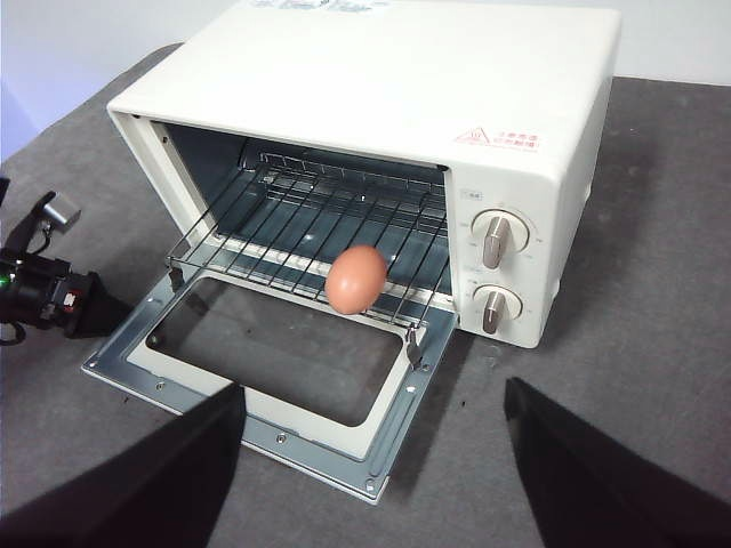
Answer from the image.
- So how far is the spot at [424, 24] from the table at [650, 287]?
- Around 30.5 cm.
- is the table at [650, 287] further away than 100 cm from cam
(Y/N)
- N.
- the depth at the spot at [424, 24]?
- Around 42.3 cm.
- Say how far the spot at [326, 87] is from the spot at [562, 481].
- Around 34.4 cm.
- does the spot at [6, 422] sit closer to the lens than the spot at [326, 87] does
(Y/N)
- N.
